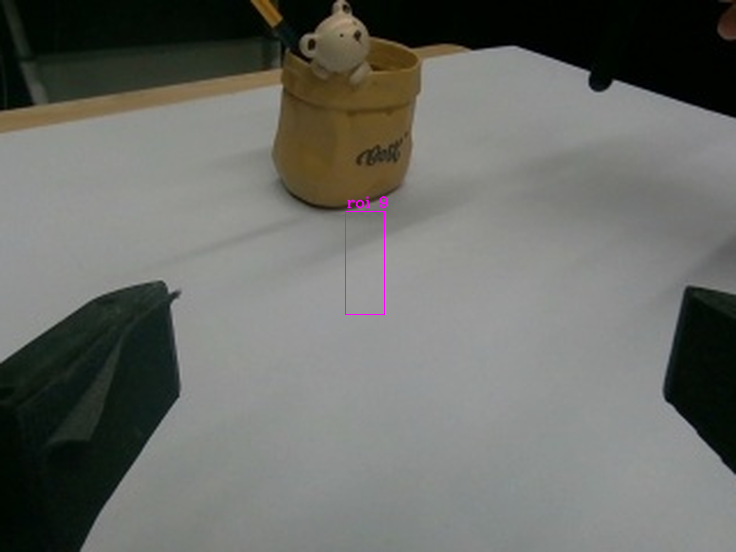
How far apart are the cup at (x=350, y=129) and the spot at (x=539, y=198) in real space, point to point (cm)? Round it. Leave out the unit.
14

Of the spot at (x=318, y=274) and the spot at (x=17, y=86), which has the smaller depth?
spot at (x=318, y=274)

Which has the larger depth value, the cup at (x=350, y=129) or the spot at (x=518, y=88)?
spot at (x=518, y=88)

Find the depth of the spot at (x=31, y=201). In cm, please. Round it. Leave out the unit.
27

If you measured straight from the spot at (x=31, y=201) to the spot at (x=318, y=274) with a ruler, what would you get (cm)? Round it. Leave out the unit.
17

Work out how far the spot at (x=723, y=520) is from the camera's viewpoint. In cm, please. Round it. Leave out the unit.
16

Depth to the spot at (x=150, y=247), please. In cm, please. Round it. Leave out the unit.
25

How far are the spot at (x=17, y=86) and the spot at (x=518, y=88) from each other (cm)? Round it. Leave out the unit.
149

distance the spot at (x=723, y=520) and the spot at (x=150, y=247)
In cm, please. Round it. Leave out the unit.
26

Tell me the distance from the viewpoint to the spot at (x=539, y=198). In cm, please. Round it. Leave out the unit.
33

